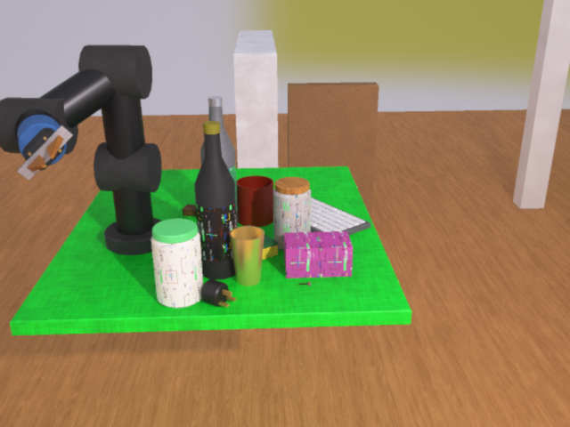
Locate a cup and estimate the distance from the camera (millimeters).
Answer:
[248,253], 1104 millimeters

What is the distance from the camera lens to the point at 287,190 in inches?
47.71

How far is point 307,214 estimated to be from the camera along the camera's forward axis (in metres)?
1.246

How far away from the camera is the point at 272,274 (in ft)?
3.871

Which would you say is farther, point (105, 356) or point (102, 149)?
point (105, 356)

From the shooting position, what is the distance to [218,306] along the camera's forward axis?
1.064 m

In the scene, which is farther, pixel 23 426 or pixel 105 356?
pixel 105 356

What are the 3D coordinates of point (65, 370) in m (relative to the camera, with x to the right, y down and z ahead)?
(-0.784, 0.561, 2.137)

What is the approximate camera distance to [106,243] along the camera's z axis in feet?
4.196

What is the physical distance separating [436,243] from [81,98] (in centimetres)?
231.9

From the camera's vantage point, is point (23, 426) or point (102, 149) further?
point (23, 426)

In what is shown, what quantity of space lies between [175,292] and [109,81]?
1.367 ft

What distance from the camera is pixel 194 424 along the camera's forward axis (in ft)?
6.181

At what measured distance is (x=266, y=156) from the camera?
2.463m

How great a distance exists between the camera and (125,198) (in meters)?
1.235

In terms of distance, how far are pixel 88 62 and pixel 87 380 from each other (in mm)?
1336

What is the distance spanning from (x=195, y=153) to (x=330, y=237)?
3.470m

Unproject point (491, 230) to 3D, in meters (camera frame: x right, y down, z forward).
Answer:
(1.107, 0.093, 3.216)

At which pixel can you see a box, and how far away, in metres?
(318, 254), 1.148 metres
